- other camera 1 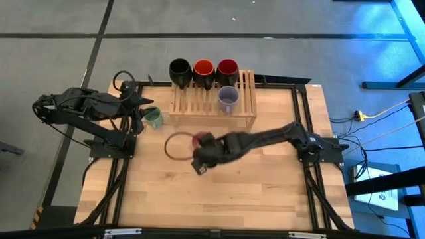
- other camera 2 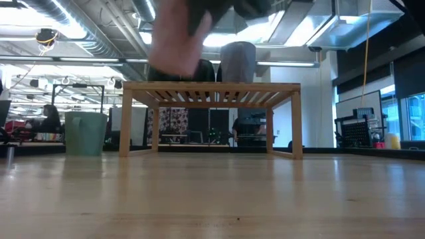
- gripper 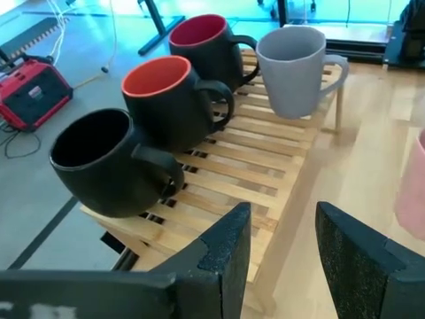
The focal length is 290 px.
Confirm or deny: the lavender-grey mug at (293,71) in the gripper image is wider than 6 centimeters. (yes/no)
Yes.

